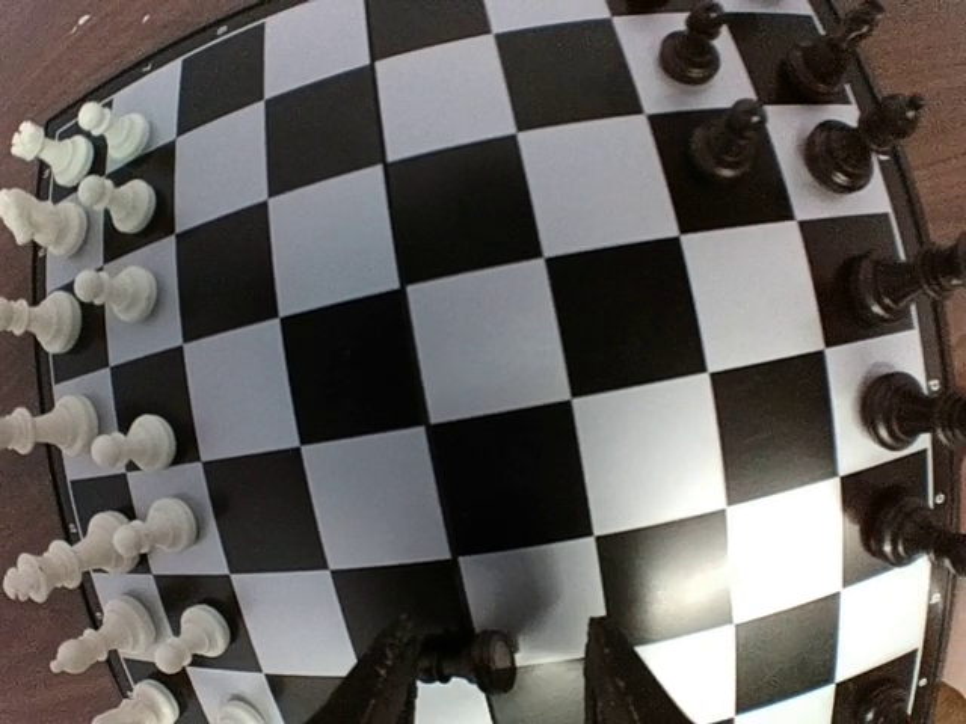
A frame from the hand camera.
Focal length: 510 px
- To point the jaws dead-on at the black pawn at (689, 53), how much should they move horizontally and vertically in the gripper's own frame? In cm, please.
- right: 4.4 cm, up: 11.6 cm
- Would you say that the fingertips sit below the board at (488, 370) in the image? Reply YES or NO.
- YES
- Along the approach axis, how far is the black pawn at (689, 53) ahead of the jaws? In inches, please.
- 2.3 in
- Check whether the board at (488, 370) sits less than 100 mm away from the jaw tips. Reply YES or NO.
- YES
